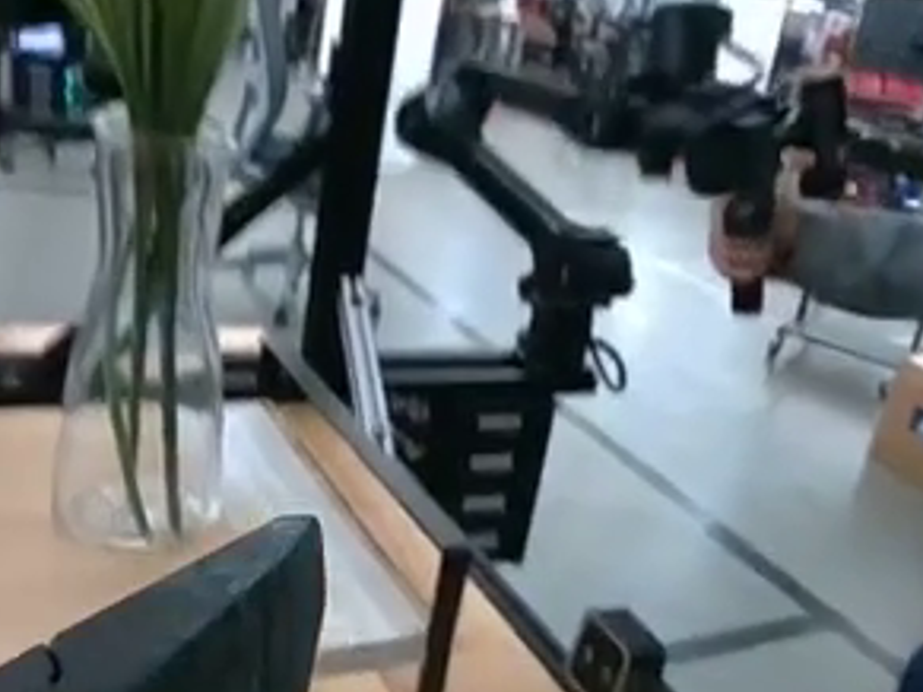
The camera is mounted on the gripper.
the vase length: 14.3 centimeters
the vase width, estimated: 4.5 centimeters
